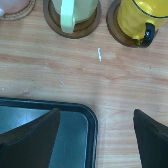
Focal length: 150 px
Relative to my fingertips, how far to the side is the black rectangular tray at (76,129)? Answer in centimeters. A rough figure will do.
left 4 cm
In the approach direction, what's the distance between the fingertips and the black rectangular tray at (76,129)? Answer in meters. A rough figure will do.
about 0.05 m
